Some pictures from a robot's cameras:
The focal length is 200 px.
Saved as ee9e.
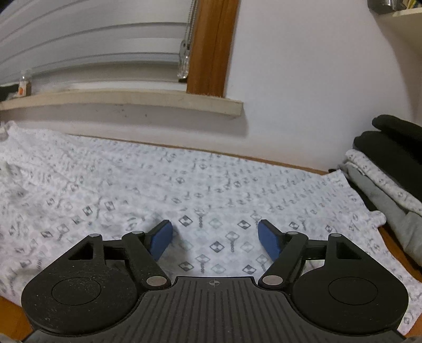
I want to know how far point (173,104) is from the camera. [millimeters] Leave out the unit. 344
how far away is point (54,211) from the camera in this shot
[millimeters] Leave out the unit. 157
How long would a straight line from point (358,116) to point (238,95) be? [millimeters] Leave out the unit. 302
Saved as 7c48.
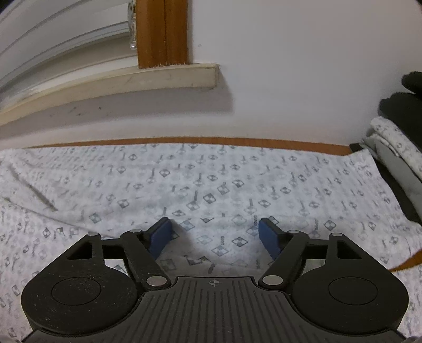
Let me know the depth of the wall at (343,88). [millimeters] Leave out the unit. 247
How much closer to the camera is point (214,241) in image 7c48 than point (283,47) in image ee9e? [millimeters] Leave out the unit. 169
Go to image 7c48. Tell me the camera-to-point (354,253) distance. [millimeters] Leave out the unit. 65
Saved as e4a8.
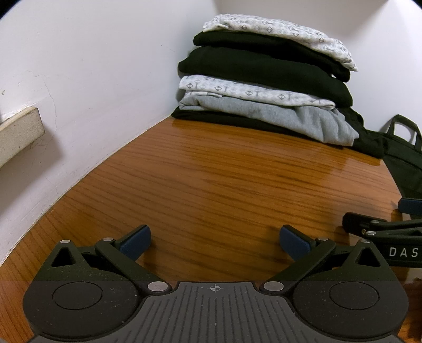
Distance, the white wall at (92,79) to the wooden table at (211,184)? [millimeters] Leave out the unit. 197
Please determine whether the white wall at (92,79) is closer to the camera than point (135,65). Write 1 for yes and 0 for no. 1
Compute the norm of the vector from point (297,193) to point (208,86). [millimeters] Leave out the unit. 248
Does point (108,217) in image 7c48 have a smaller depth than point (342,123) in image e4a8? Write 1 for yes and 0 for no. 1
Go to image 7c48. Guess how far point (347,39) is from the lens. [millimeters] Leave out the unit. 197
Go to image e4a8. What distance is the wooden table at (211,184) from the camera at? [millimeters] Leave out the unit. 218
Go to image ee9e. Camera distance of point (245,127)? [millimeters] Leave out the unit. 396
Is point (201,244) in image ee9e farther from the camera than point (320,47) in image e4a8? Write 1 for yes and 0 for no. 0
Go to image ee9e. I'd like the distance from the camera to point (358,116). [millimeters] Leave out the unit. 371
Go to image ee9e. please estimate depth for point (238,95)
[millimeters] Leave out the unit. 367
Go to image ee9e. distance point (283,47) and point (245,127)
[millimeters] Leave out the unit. 191
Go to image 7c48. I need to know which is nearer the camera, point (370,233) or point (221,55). point (370,233)
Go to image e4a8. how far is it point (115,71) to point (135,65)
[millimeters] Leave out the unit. 45
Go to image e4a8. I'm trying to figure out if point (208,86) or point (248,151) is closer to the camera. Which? point (248,151)
